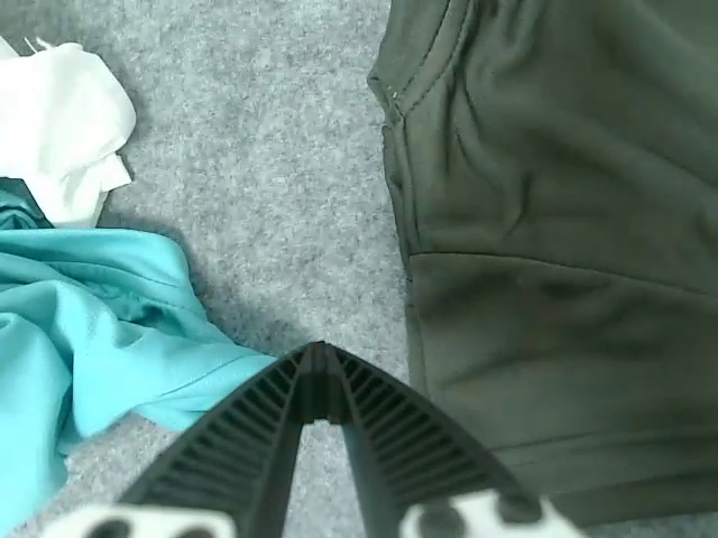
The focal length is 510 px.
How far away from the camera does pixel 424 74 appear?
192 millimetres

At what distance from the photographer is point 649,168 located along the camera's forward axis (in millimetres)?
182

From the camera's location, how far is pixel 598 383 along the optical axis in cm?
18.5

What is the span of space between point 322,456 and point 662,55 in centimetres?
19.3

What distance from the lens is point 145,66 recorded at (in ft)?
0.681

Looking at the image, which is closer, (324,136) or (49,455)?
(49,455)

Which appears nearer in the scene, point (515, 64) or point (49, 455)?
point (49, 455)

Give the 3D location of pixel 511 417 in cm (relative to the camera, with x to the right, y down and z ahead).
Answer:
(5.7, 5.5, 18.9)

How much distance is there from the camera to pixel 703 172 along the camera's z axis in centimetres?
17.9

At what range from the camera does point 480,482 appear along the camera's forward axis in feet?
0.273

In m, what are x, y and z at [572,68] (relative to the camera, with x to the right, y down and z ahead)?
(0.078, -0.073, 0.184)

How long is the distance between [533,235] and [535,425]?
0.230 ft

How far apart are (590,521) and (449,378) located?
7.2 centimetres

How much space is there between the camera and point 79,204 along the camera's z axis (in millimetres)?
199

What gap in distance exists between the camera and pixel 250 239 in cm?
20.2

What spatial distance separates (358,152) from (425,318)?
69mm

